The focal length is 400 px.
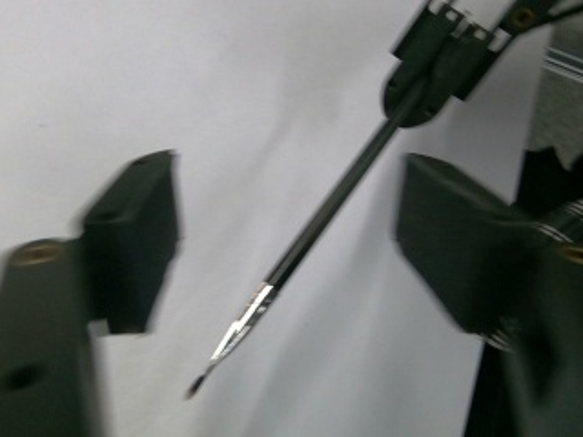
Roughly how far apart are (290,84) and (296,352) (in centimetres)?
14.9

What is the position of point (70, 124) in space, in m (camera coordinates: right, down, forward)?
(-0.119, -0.050, 0.204)

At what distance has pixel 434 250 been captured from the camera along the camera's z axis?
0.097 meters

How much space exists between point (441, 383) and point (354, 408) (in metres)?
0.042

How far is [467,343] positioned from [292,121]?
144 millimetres

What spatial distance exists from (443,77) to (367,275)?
9.6 centimetres

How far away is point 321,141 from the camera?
221 millimetres

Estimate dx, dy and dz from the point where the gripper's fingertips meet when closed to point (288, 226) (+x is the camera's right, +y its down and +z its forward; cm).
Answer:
(0.1, 0.9, 9.2)

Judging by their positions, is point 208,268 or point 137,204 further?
point 208,268

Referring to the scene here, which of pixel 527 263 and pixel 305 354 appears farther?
pixel 305 354

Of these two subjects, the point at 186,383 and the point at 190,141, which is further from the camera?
the point at 190,141

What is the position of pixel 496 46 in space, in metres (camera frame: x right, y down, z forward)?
(0.069, -0.059, 0.138)

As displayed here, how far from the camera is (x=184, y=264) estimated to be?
18.5 cm

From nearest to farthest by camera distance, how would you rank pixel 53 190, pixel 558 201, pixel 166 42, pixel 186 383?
pixel 186 383, pixel 53 190, pixel 166 42, pixel 558 201

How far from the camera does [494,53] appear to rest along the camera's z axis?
0.457ft

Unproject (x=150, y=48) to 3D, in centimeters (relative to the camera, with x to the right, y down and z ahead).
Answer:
(-8.4, -10.1, 22.9)

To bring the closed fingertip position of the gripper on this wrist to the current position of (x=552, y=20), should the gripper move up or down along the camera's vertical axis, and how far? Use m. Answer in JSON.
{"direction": "up", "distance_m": 0.060}

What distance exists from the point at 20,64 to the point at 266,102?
5.58 inches

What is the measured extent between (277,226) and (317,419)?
0.089m

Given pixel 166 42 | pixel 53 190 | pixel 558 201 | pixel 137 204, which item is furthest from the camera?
pixel 558 201

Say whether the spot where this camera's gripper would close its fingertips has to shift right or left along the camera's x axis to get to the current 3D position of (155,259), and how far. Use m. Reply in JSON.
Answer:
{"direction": "left", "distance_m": 0.029}

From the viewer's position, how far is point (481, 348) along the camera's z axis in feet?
0.627

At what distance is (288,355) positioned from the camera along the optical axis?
177mm

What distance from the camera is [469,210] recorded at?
0.280 feet

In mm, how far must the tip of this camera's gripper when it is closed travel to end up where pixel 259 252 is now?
88

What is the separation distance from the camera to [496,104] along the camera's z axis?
0.249 metres

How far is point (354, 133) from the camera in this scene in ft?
0.741
